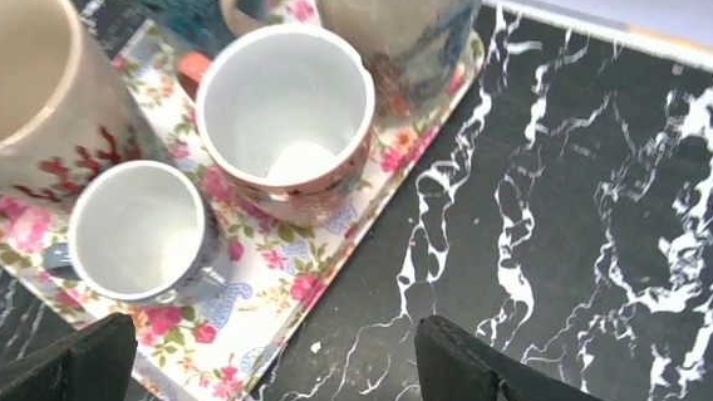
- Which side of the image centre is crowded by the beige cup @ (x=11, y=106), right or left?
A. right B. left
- B
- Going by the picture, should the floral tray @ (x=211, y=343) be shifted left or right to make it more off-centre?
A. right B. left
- B
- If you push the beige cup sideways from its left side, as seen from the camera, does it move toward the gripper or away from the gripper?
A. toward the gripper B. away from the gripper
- A
